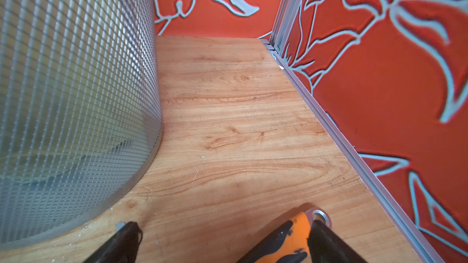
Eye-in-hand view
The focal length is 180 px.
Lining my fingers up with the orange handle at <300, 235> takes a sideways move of 0.068 metres right.
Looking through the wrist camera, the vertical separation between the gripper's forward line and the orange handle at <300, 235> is 0.065 metres down.
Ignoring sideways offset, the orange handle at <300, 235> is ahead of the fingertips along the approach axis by 0.043 metres.
